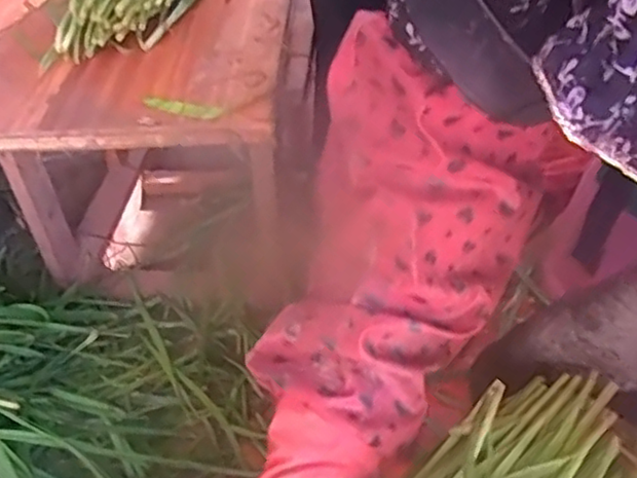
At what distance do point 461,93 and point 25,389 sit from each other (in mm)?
432

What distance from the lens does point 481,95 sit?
31.4 centimetres

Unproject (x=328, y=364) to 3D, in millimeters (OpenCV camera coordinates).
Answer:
(5, 67, 353)

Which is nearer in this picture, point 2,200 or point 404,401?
point 404,401

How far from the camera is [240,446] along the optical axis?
60.4 cm

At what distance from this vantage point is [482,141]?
348mm

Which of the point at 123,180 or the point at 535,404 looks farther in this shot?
the point at 123,180

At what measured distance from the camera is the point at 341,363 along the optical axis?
343 mm

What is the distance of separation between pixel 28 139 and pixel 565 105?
1.233 feet

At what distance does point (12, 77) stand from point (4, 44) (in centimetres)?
5.0

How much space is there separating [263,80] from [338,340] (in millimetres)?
234

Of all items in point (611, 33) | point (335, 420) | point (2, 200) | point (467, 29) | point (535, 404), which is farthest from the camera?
point (2, 200)

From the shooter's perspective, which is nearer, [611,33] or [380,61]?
[611,33]

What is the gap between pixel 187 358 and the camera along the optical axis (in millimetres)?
674

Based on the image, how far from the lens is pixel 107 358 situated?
25.17 inches

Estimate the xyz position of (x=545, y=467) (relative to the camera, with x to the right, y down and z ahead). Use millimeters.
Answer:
(107, 109, 320)

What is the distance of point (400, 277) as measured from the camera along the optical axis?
34.2cm

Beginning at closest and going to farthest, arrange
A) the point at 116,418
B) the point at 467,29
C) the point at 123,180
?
the point at 467,29 → the point at 116,418 → the point at 123,180

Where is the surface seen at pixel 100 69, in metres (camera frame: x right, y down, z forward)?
(-0.173, -0.133, 0.528)

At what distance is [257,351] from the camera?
372mm

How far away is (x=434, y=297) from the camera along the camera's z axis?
0.350 m

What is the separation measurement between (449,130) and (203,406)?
1.326 ft

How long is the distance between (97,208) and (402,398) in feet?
1.874
